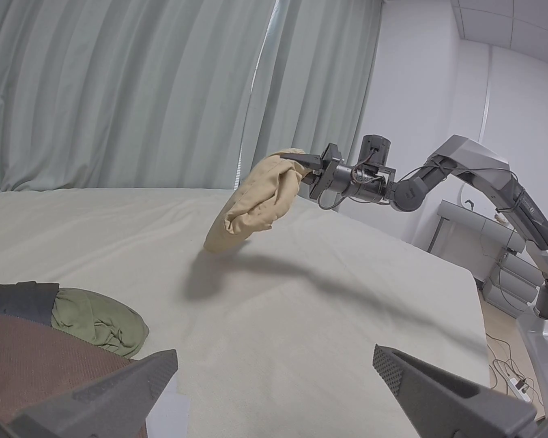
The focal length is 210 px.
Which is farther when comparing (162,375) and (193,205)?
(193,205)

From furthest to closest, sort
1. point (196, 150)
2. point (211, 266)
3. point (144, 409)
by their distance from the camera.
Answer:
point (196, 150)
point (211, 266)
point (144, 409)

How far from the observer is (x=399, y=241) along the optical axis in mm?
1069

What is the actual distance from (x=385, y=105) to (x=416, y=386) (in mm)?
2491

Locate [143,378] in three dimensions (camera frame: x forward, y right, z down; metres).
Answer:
(0.058, -0.051, 0.059)

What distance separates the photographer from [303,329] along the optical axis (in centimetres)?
31.9

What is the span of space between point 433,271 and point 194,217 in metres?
0.970

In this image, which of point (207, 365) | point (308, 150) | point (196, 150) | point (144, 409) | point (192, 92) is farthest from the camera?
point (308, 150)

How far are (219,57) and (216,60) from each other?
0.86 inches

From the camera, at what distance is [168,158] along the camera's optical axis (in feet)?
3.581

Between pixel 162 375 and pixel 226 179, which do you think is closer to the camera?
pixel 162 375

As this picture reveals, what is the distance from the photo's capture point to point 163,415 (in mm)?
128

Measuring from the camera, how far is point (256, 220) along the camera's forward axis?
0.273 metres

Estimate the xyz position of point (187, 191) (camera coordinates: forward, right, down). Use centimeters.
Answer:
(111.4, -47.3, -16.2)

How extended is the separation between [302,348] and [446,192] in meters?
2.684

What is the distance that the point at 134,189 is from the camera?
0.944 metres

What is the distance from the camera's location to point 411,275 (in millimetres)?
633

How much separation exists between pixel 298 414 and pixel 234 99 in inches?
56.45

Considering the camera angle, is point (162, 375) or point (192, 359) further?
point (192, 359)

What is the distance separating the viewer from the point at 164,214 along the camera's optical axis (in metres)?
0.684

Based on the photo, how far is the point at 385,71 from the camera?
6.096 feet

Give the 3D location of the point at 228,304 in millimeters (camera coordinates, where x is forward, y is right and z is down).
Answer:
(337, -79, 146)

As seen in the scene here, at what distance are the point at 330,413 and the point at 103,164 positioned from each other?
4.142ft
